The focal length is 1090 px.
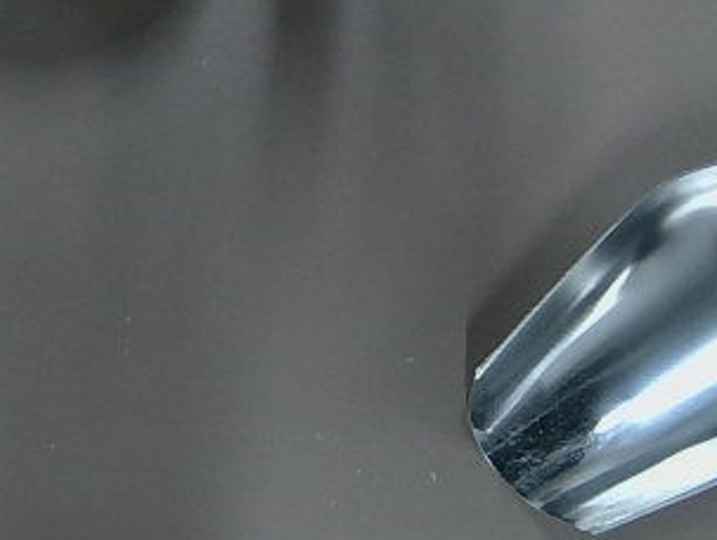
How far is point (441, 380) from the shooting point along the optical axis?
404mm

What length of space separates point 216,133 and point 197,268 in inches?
2.02

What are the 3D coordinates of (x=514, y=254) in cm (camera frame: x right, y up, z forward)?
(5.7, 0.6, 41.0)

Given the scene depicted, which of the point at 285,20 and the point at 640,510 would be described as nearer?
the point at 640,510

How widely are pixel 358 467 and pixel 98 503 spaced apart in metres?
0.096

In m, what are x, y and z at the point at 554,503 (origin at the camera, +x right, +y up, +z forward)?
(0.067, -0.081, 0.389)

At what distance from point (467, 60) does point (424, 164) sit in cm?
4.3

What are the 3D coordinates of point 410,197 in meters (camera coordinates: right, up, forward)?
(0.019, 0.027, 0.409)

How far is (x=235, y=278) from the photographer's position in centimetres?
40.3

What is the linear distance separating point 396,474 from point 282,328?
0.220ft

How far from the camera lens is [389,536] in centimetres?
39.9

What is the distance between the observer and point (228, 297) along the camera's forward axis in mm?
402

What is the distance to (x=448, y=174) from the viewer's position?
0.411 metres

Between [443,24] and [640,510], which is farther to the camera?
[443,24]

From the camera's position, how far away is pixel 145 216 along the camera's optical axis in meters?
0.403

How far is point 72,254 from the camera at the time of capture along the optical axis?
0.400m

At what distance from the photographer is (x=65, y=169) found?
1.320ft

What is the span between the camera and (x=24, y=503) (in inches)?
15.43

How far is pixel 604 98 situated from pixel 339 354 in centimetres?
13.7

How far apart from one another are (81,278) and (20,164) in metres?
0.049

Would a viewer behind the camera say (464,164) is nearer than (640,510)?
No
